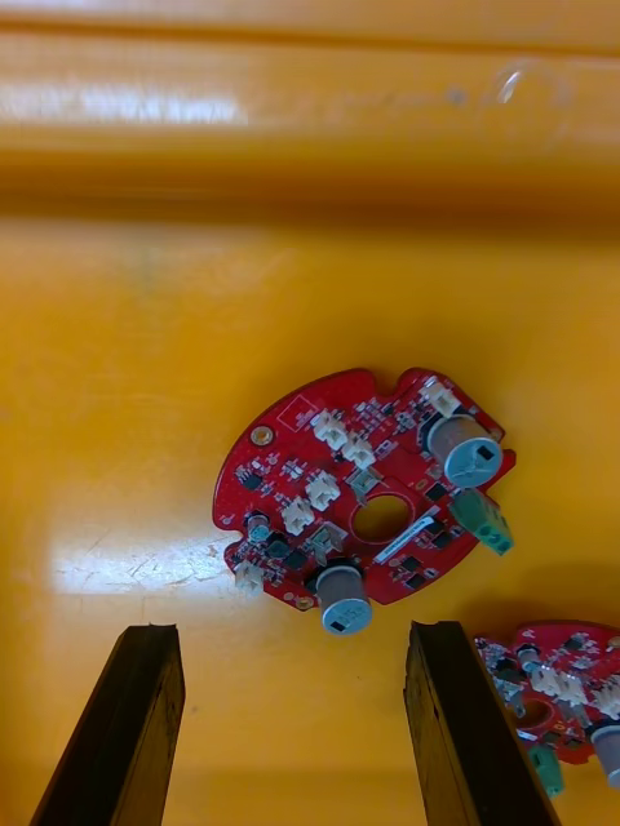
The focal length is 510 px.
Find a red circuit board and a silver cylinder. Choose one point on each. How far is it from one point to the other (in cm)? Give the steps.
Red circuit board: at (399, 429), depth ≈ 14.7 cm
Silver cylinder: at (342, 600), depth ≈ 15.5 cm
Offset in the image plane ≈ 5.5 cm
Depth offset = 15.5 − 14.7 = 0.8 cm
Straight-line distance = √(offset in the image plane² + depth offset²) = √(5.5² + 0.8²) = 5.6 cm
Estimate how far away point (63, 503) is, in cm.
16.7
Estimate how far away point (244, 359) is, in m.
0.150
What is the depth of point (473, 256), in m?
0.141
